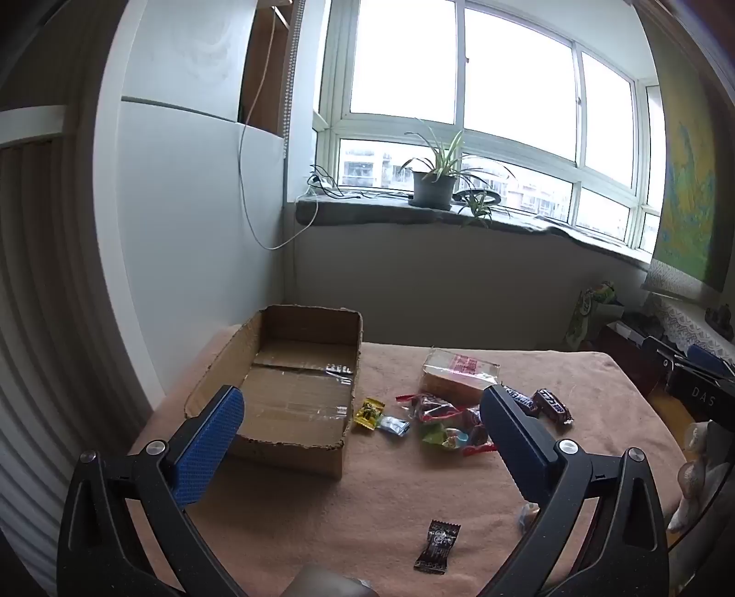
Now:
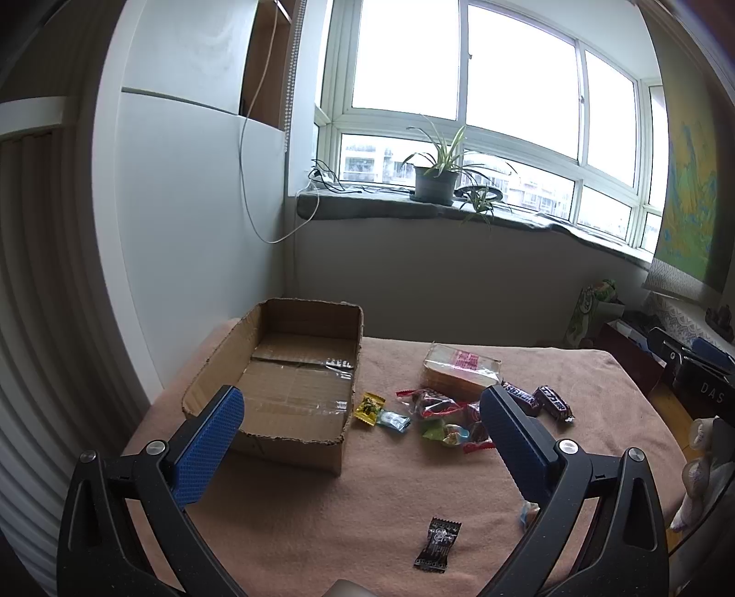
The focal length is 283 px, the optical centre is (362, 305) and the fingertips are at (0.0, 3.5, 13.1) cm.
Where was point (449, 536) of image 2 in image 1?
[448, 538]
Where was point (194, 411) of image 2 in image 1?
[195, 414]
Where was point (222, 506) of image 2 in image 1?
[225, 510]
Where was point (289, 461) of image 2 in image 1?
[290, 466]
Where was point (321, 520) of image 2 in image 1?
[322, 523]
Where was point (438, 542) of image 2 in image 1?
[437, 543]
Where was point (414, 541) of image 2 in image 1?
[414, 543]
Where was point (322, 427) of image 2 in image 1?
[322, 432]
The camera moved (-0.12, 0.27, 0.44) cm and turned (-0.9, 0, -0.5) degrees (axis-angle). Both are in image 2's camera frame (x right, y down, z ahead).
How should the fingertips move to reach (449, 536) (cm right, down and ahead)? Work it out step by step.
Same point in image 1: (448, 538)
Lens distortion: too large to triangulate
Depth ≈ 17.7 cm
Right of the camera ≈ 7.6 cm
Down from the camera ≈ 20.2 cm
Offset = (right, down, depth) − fingertips = (7.6, 20.2, 17.7) − (0.0, 3.5, 13.1) = (7.6, 16.7, 4.6) cm
Would the fingertips close on that exact spot? no
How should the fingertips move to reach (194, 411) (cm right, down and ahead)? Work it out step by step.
Same point in image 1: (195, 414)
Lens distortion: too large to triangulate
Depth ≈ 24.6 cm
Right of the camera ≈ -17.8 cm
Down from the camera ≈ 11.2 cm
Offset = (right, down, depth) − fingertips = (-17.8, 11.2, 24.6) − (0.0, 3.5, 13.1) = (-17.8, 7.7, 11.5) cm
Would the fingertips close on that exact spot? no
